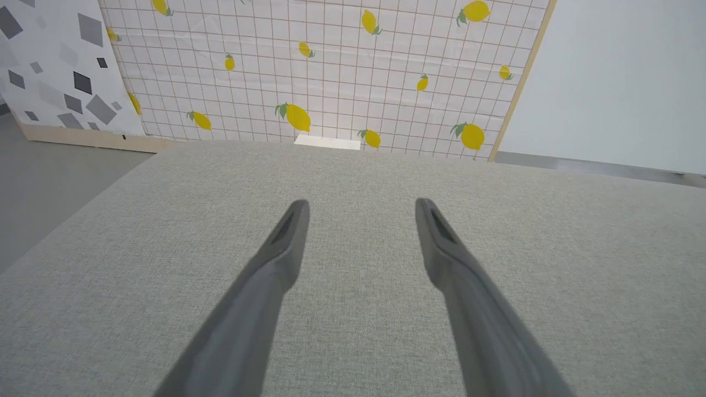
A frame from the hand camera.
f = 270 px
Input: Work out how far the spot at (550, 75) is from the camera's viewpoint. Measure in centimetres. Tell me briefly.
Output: From where the picture was taken, the spot at (550, 75) is about 95.1 cm away.
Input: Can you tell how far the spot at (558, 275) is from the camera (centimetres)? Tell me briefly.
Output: Looking through the camera, the spot at (558, 275) is about 23.3 cm away.
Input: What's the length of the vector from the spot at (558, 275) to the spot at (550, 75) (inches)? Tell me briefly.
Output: The straight-line distance between the spot at (558, 275) and the spot at (550, 75) is 40.2 in.
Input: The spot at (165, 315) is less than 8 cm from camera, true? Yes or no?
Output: no
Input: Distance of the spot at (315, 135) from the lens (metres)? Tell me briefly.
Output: The spot at (315, 135) appears at a camera distance of 0.950 m.
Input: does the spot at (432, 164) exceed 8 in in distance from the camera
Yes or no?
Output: yes
